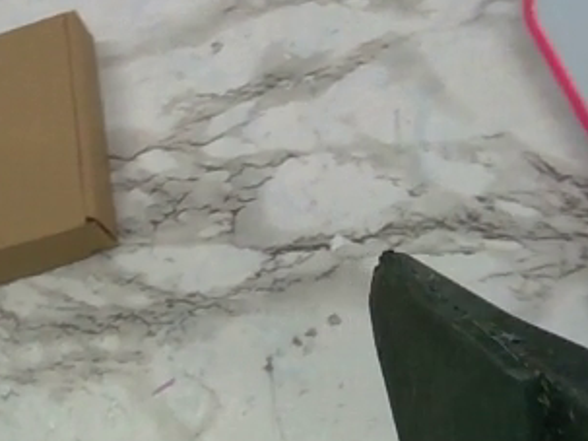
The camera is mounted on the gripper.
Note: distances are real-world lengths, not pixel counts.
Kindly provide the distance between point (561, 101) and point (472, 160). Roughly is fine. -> 49 mm
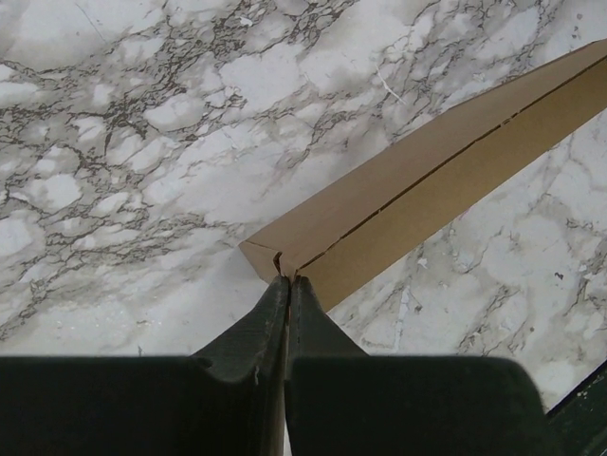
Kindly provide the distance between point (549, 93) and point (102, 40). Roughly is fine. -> 271 mm
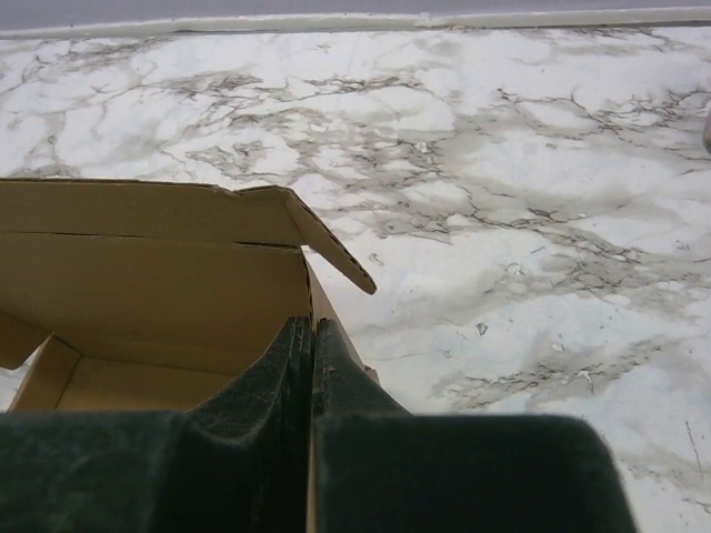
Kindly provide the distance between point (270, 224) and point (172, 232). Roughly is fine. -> 32 mm
